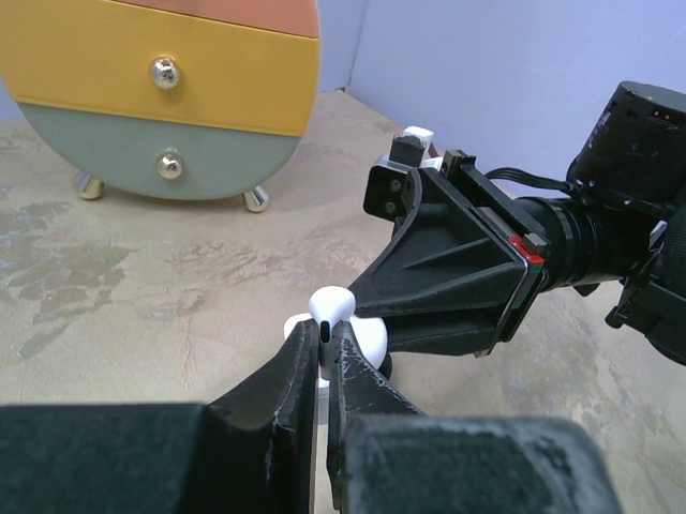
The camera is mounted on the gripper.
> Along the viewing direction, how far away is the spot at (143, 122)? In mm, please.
330 mm
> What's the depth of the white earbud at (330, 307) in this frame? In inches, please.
5.5 in
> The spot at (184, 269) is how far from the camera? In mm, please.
347 mm
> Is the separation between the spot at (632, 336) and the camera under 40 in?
Yes
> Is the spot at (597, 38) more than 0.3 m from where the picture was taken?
Yes
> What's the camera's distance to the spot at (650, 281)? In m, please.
0.222 m
